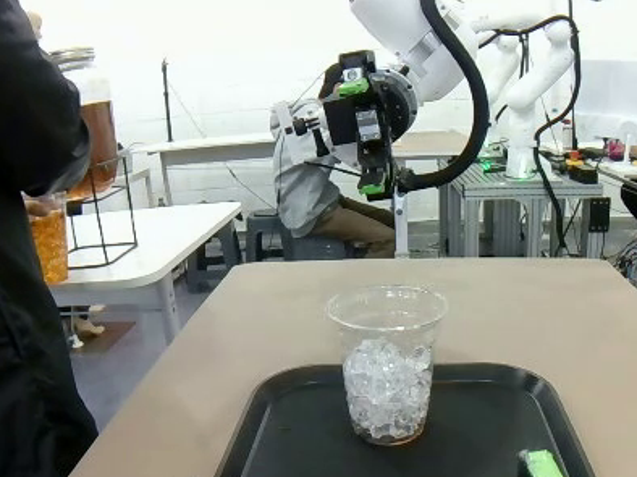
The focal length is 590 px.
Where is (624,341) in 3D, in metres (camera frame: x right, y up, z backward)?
(0.335, -0.107, -0.573)

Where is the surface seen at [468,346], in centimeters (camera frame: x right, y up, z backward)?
(15.7, -11.2, -59.2)

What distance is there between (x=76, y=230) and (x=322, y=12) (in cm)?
309.6

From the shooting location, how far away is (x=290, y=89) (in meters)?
3.972

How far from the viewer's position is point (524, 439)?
42.2 cm

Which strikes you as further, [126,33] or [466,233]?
[126,33]

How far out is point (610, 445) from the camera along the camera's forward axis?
15.81 inches

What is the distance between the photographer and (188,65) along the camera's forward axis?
4.034 m

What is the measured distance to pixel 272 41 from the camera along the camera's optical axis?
391.4 cm

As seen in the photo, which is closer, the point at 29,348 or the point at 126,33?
the point at 29,348

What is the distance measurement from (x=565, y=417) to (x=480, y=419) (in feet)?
0.234

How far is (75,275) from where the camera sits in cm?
91.0

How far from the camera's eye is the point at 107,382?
2421 mm

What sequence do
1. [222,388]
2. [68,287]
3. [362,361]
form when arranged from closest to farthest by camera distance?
[362,361] → [222,388] → [68,287]

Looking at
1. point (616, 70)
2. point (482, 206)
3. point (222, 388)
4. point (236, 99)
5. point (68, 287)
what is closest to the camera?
point (222, 388)

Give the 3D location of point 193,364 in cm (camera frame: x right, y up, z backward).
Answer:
(-13.3, -13.1, -59.8)

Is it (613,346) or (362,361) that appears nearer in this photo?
(362,361)

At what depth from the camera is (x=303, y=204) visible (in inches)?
96.08

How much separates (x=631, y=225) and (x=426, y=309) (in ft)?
8.809

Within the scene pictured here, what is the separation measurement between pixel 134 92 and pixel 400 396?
13.647ft

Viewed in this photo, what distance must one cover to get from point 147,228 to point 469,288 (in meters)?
0.696

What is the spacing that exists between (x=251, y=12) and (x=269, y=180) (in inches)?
49.01

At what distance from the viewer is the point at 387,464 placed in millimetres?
407
